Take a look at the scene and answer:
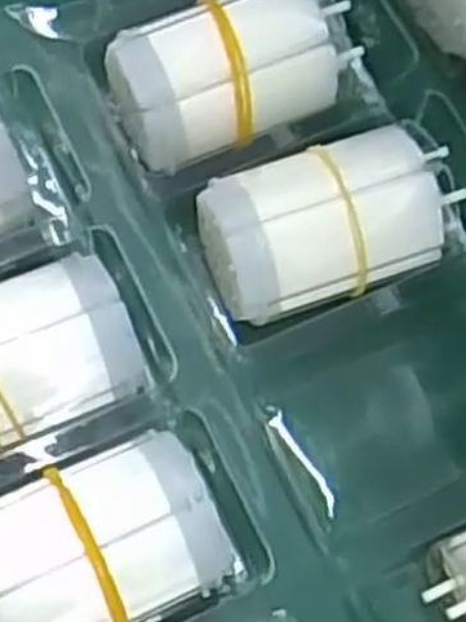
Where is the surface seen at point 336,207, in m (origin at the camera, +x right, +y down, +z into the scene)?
(0.025, -0.026, 0.253)

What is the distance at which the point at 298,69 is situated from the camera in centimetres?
27.2

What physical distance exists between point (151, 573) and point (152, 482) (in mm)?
20

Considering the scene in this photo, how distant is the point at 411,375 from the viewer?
0.899 ft

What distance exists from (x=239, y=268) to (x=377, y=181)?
0.041 metres

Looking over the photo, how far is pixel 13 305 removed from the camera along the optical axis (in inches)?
9.43

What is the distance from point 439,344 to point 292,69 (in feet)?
0.276

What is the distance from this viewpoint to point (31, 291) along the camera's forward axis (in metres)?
0.243

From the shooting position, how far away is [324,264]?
0.255m

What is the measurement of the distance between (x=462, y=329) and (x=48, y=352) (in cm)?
11.5

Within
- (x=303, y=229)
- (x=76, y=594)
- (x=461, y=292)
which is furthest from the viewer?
(x=461, y=292)

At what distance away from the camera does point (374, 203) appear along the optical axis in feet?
0.838

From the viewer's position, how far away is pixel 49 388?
235mm

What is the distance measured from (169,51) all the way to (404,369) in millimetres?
105

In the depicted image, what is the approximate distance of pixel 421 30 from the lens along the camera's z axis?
30.8cm

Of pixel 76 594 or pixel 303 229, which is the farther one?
pixel 303 229

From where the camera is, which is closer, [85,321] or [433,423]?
[85,321]

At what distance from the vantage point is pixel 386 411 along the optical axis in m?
0.273

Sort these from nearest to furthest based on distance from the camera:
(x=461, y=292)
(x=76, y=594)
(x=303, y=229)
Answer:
(x=76, y=594), (x=303, y=229), (x=461, y=292)

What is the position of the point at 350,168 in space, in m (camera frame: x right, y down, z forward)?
(0.030, -0.036, 0.259)

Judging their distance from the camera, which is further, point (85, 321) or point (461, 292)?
point (461, 292)

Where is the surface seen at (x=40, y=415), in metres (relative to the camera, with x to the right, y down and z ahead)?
(-0.046, 0.025, 0.236)

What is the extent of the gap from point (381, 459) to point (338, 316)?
0.131 feet
